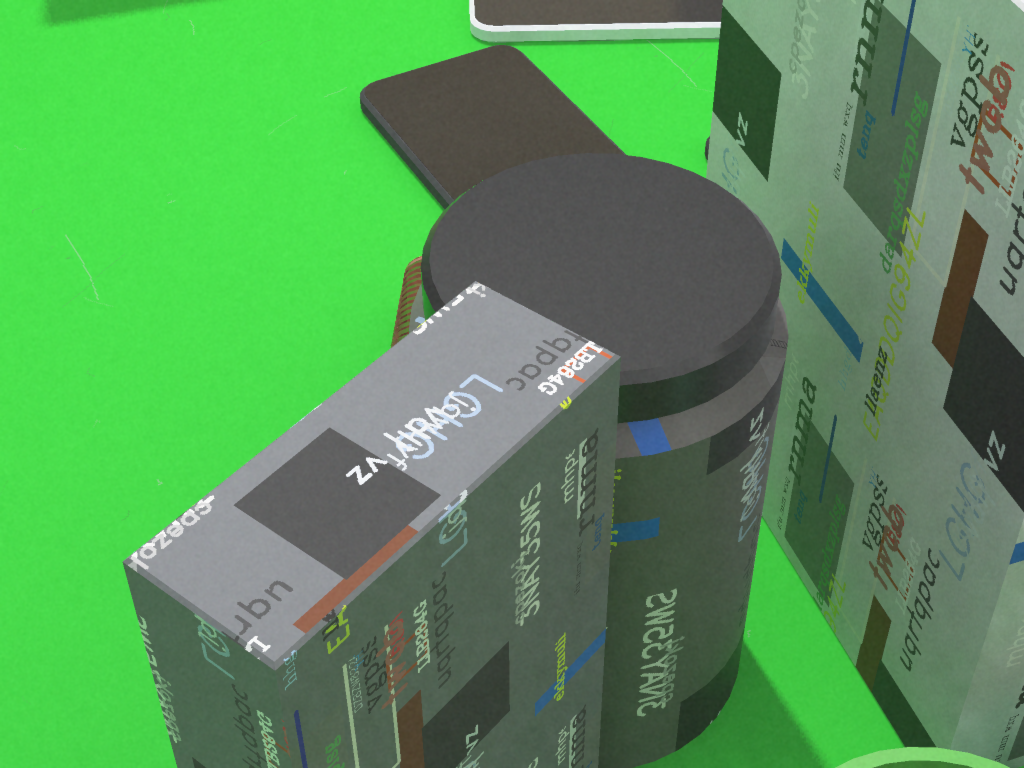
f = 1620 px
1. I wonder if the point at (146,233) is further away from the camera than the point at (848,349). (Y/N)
Y
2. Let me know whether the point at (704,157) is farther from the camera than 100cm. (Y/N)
N
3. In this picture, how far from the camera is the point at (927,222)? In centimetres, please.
35.9
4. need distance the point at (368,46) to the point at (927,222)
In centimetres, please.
38.0
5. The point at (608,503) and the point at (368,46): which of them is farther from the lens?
point at (368,46)
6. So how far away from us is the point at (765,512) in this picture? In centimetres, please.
49.2
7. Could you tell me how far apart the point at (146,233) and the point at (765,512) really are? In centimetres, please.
25.5
